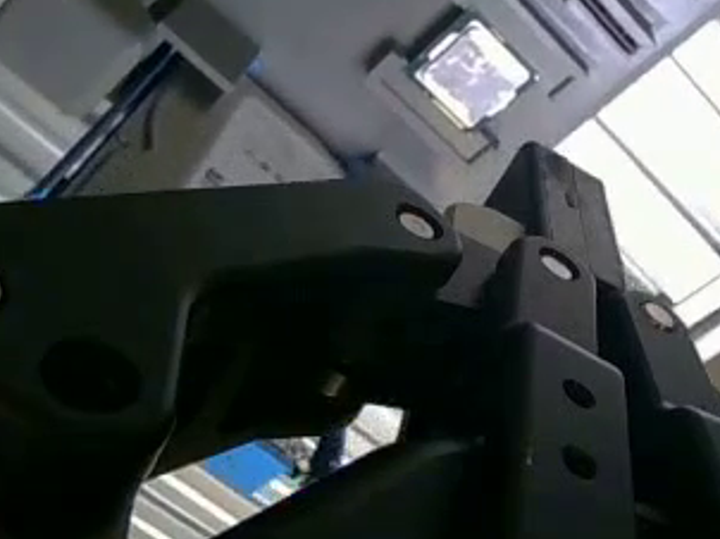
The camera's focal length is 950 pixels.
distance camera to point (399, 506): 3.1 inches
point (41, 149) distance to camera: 16.3 inches
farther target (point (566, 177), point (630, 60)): point (630, 60)
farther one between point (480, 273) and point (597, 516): point (480, 273)
